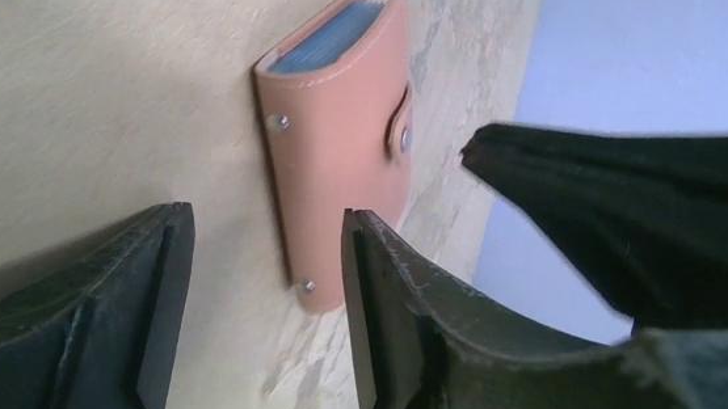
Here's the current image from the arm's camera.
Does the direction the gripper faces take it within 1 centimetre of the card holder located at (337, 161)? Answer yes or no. no
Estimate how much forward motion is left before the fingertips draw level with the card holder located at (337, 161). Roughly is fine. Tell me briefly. 3 centimetres along the approach axis.
